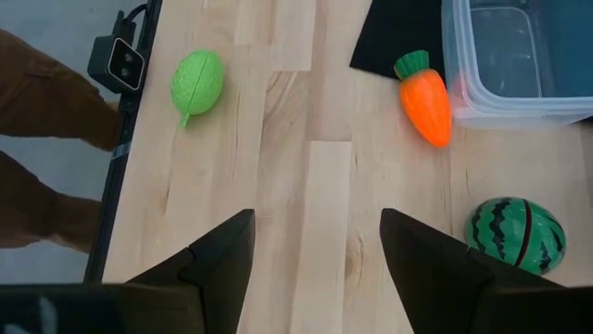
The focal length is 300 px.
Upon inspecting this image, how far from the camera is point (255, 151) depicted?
307mm

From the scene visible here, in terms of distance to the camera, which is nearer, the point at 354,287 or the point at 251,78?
the point at 354,287

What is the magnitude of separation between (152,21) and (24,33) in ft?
5.871

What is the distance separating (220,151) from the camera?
1.025 ft

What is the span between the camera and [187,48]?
0.351 m

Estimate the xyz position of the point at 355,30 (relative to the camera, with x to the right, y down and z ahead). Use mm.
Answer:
(66, -151, 325)

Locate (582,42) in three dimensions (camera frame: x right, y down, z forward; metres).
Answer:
(0.255, -0.112, 0.264)

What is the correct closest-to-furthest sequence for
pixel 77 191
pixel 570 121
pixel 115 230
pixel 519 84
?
pixel 570 121 < pixel 519 84 < pixel 115 230 < pixel 77 191

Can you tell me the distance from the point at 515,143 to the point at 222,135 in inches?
11.12

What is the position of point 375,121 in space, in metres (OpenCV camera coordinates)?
(0.080, -0.047, 0.297)

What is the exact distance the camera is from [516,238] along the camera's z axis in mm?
201

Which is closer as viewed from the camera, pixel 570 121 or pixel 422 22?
pixel 570 121

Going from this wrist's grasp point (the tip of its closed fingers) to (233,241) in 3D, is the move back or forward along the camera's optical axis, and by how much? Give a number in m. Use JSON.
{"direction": "back", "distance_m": 0.032}

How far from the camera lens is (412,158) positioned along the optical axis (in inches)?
11.14

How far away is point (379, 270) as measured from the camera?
0.263m

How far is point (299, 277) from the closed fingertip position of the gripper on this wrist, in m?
0.180

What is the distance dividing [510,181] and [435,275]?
25.0cm

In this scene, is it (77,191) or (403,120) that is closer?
(403,120)

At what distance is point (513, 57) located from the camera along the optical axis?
28.8cm

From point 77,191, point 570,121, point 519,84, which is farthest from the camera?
point 77,191

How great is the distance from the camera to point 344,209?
11.03 inches

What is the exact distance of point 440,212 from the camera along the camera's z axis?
0.268 m

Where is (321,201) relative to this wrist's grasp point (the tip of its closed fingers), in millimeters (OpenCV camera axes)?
(15, 12, 176)

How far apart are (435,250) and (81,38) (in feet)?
6.346

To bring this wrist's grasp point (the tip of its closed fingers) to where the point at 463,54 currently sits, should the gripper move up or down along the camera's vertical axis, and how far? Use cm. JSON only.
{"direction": "up", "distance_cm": 10.4}

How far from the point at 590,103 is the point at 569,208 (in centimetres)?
10.7

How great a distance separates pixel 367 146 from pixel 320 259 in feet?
0.381
